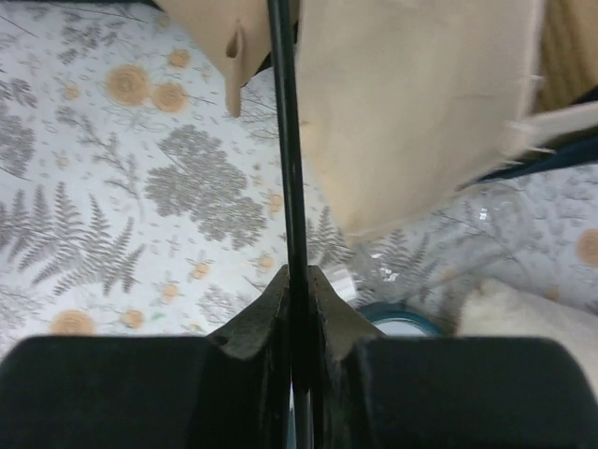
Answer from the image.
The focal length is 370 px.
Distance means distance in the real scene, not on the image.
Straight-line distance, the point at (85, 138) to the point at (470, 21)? 33.9 cm
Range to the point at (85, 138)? 34.1 cm
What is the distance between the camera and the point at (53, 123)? 33.9 cm
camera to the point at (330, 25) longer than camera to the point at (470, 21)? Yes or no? yes
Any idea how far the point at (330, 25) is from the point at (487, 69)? 9.2 cm
